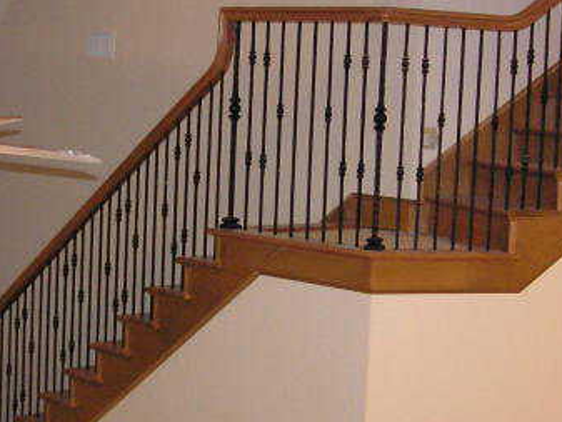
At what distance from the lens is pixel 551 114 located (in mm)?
7487

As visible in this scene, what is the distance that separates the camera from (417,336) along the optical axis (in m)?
6.09

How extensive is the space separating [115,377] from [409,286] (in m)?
2.11

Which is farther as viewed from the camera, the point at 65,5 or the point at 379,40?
the point at 65,5

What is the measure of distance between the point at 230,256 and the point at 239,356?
0.50 meters

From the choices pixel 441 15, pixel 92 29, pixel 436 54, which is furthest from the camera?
pixel 92 29

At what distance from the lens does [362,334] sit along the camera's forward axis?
19.8 ft

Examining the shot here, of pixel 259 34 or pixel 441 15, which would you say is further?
pixel 259 34

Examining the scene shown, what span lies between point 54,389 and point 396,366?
11.4 feet

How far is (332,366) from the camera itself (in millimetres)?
6196

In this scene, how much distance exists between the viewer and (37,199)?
9.64 metres

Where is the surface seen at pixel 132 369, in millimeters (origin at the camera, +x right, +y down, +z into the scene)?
(-801, 856, 7279)

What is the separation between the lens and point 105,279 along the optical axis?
8127 mm

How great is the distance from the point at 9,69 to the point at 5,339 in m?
1.96

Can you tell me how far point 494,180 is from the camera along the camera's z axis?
272 inches

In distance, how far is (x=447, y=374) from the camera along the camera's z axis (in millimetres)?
6168

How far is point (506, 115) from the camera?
25.0 ft

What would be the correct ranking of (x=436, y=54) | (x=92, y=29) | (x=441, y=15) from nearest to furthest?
1. (x=441, y=15)
2. (x=436, y=54)
3. (x=92, y=29)

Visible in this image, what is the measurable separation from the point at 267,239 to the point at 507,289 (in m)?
1.14

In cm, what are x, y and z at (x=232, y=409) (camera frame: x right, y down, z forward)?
(-24, 99, 671)

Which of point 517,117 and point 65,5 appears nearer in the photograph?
point 517,117

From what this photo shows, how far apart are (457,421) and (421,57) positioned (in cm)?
235

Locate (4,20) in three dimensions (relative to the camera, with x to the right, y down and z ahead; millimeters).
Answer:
(-2017, -1384, 9864)
